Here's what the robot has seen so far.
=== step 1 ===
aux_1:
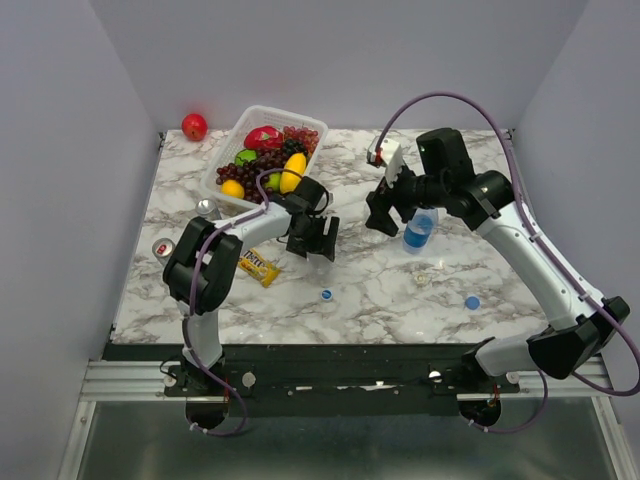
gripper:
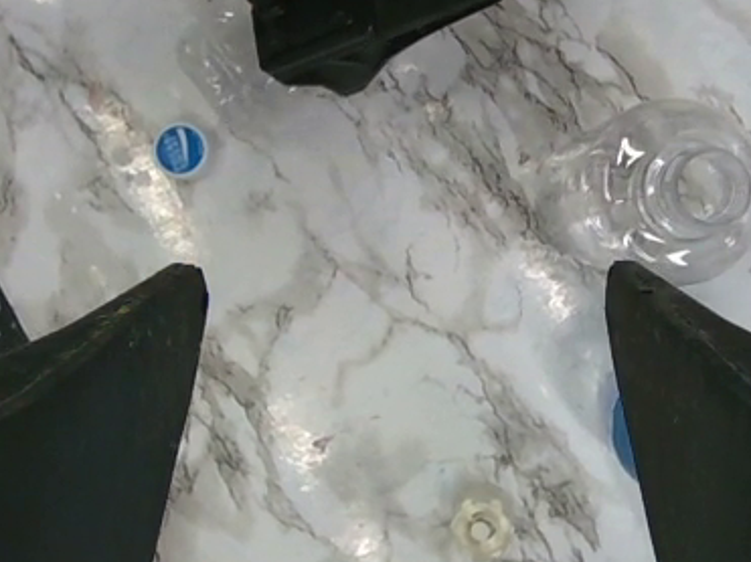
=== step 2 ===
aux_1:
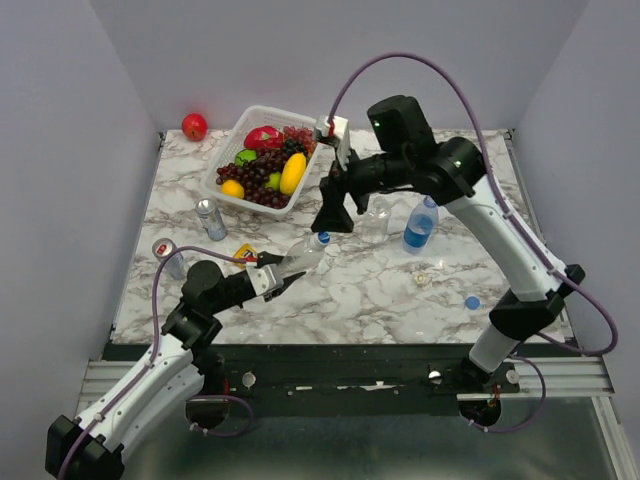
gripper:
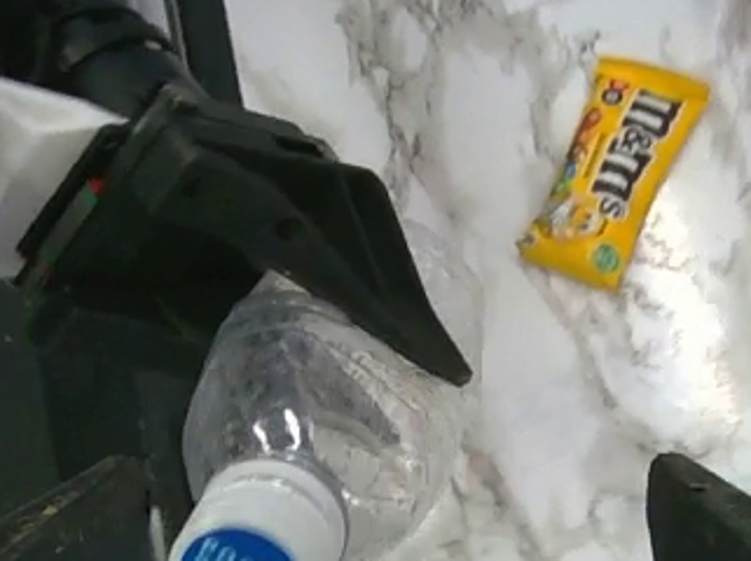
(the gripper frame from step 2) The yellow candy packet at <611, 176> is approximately 5.1 cm in width.
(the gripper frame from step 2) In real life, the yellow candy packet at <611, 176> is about 12.8 cm long.
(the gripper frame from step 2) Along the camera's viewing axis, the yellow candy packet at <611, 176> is 49.3 cm out.
